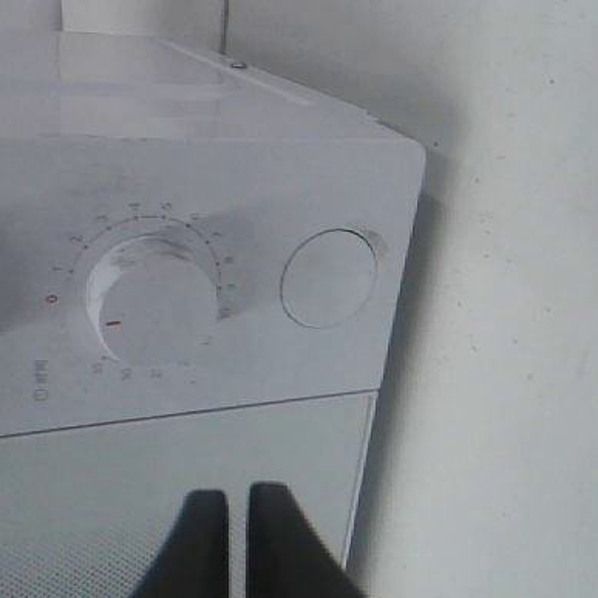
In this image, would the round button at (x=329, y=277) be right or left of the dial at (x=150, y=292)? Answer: right
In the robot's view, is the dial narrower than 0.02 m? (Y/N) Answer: N
